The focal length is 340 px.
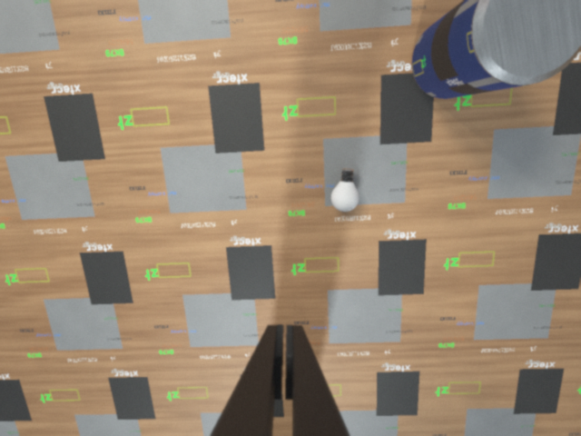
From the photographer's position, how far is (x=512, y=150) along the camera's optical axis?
325 millimetres

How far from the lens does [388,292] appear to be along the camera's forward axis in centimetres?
36.8

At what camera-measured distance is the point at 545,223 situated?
1.124 feet

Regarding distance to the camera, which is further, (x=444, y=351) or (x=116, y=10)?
(x=444, y=351)

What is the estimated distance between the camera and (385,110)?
0.32m

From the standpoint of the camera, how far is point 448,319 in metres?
0.37

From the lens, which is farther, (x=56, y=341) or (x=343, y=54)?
(x=56, y=341)

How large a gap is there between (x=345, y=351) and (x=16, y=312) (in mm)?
378

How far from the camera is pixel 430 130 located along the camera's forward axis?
32.3 centimetres

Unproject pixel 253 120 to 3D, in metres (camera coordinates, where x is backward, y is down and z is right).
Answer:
(-0.327, -0.093, -0.035)

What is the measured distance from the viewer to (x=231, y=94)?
1.054 ft

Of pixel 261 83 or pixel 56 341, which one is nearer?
pixel 261 83

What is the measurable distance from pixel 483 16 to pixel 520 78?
41 mm

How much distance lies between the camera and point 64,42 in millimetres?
315

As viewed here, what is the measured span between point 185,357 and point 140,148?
0.24 metres

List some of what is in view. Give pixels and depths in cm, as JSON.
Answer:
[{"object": "can", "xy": [497, 45], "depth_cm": 19.3}, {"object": "bulb", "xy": [345, 192], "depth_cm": 31.7}]

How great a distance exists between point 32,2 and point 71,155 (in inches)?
5.36

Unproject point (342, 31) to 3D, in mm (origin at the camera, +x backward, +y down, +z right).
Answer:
(-304, -165, 46)
